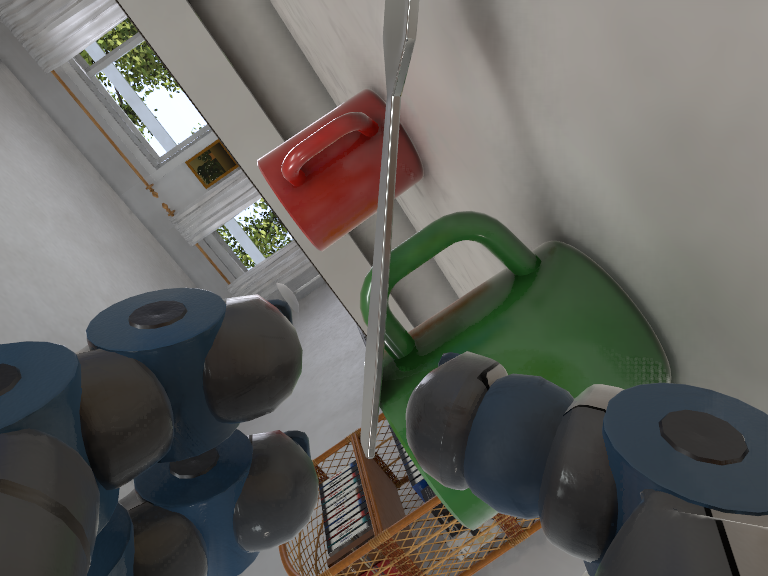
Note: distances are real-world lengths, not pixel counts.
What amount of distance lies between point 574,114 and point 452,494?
129 millimetres

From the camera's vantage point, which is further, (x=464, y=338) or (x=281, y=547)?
(x=281, y=547)

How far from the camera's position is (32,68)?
173.00 inches

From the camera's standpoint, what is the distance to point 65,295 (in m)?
3.050

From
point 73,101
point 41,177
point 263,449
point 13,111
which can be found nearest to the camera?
point 263,449

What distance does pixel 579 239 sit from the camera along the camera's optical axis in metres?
0.201

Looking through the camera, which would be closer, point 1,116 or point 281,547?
point 281,547

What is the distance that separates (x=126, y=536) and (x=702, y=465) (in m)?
0.084

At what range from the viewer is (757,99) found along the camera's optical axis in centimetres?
9.0

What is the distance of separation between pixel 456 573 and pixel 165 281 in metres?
3.602

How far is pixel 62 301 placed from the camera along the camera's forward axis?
9.795 feet

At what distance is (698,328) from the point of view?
0.159m

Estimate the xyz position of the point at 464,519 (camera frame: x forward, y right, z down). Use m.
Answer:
(0.192, 0.029, 0.083)

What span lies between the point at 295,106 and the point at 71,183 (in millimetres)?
4179

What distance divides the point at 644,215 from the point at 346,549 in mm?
1839

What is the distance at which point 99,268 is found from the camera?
362.6 centimetres

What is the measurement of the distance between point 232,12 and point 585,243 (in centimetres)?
52.5

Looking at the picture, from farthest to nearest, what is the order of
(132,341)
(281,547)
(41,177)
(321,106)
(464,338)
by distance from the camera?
(41,177), (281,547), (321,106), (464,338), (132,341)

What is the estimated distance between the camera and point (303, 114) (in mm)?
621

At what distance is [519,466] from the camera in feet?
0.272

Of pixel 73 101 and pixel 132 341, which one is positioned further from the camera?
pixel 73 101

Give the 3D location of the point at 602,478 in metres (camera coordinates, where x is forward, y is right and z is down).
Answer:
(0.075, 0.031, 0.027)

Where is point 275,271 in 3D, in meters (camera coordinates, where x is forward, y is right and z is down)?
(5.250, -1.062, -0.161)
